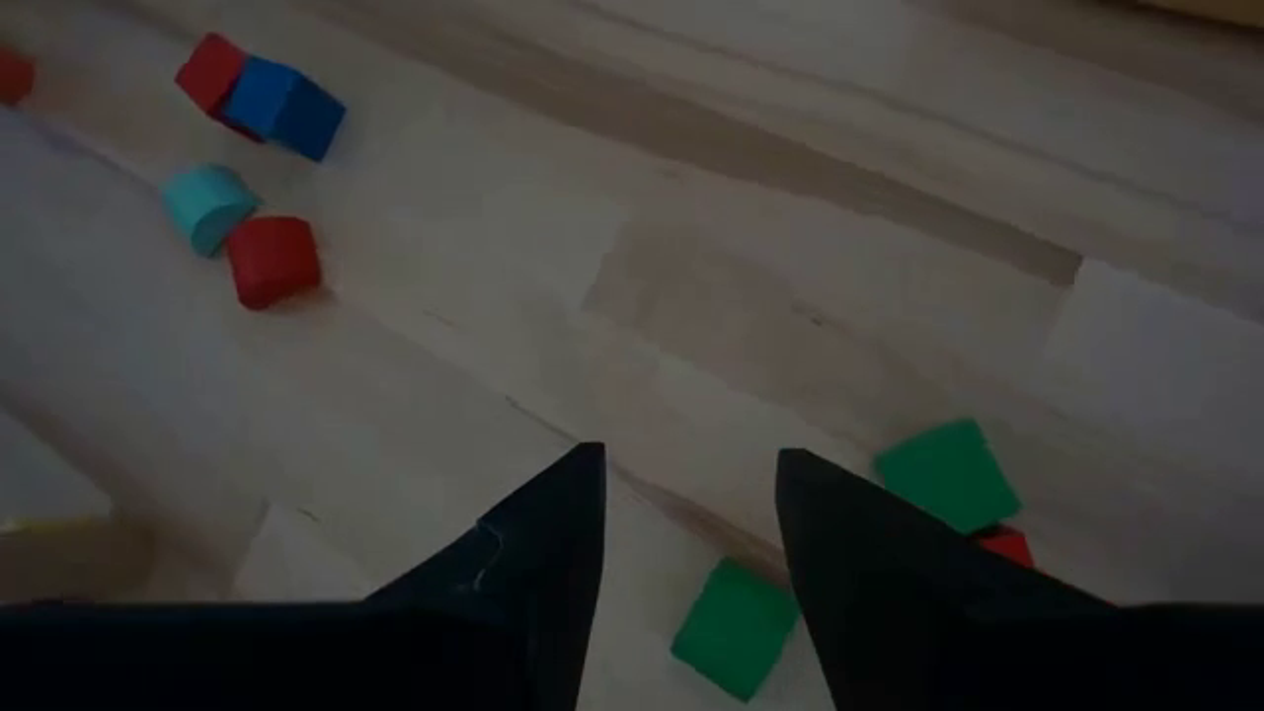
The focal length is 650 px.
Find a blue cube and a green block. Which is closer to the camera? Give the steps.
Blue cube: pixel (283, 107), depth ≈ 27.4 cm
Green block: pixel (739, 623), depth ≈ 20.9 cm
Comparison: 20.9 < 27.4
Closer to the camera: green block
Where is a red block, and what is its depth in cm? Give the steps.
Pixel: (273, 257)
Edges: (264, 218), (282, 297)
Apparent span = √((282 - 264)² + (297 - 218)²) = 81 px
Actual span ≈ 3.5 cm
Depth = focal length × actual span / apparent span = 650 × 3.5 / 81 = 28.1 cm
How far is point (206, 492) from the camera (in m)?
0.292
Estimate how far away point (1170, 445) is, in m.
0.200
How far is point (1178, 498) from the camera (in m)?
0.198
